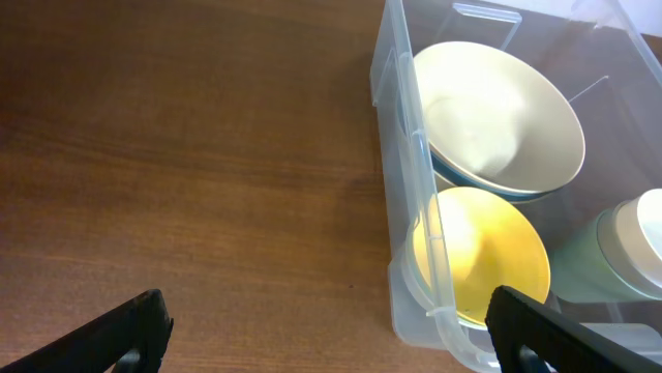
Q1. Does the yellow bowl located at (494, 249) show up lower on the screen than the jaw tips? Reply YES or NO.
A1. NO

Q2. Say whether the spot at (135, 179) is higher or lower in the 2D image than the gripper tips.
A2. higher

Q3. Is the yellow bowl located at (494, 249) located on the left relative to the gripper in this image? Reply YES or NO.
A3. NO

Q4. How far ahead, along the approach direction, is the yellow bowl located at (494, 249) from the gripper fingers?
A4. 8.0 inches

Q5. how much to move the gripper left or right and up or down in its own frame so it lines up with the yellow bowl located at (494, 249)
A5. right: 6.4 inches, down: 5.1 inches

